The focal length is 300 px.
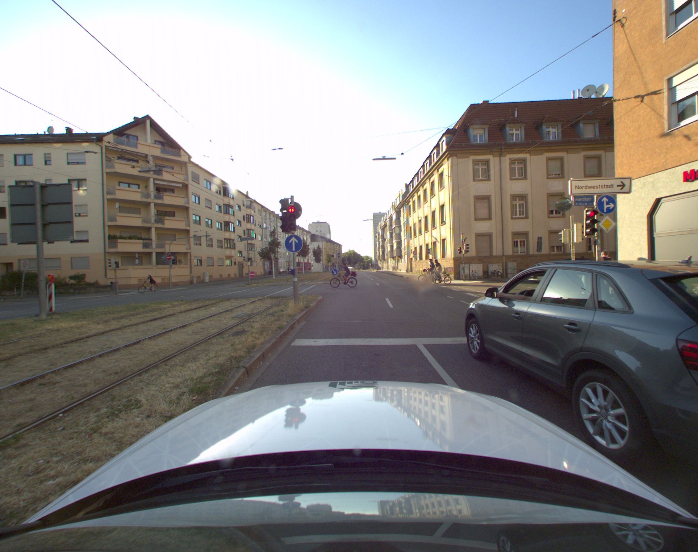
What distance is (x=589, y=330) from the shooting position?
2541 mm

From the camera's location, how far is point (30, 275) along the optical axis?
2921 cm

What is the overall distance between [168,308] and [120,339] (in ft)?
18.2

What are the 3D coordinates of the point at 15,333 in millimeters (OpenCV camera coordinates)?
(-8242, 1399, 7459)

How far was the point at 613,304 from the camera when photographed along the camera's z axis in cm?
246

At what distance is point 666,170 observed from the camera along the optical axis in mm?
9024

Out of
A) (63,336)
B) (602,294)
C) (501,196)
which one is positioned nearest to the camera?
(602,294)

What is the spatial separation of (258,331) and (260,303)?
6352 millimetres

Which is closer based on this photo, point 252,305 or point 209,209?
point 252,305

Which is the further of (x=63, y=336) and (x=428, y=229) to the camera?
(x=428, y=229)

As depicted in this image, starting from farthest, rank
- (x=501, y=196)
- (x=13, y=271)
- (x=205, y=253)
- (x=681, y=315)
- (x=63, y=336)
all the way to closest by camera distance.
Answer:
(x=205, y=253) > (x=13, y=271) > (x=501, y=196) > (x=63, y=336) > (x=681, y=315)

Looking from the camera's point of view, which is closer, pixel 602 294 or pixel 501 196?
pixel 602 294

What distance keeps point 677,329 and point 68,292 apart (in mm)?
38971

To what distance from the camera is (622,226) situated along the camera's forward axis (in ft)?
34.5

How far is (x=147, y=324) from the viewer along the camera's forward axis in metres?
8.43

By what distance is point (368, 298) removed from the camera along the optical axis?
13.6m

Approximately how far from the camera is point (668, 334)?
1927 millimetres

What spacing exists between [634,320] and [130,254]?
41497 millimetres

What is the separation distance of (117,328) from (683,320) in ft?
33.7

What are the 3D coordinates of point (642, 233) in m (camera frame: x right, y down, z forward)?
(9.69, -1.38, 9.86)

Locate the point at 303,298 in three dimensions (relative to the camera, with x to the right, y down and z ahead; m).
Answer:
(-1.96, 0.96, 13.07)

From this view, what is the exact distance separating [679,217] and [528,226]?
766 inches

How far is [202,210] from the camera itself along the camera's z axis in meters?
41.4
